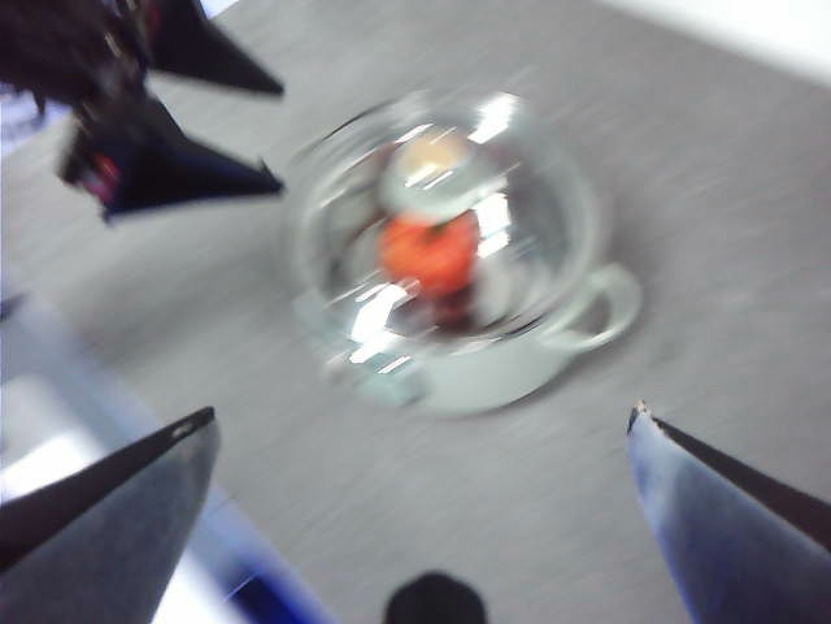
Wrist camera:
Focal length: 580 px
How far into the scene is the orange pumpkin at x=429, y=254, counting from the camera in centimetres? Write 'NOT_FOUND' for anything that's not in the picture. -> 46.5
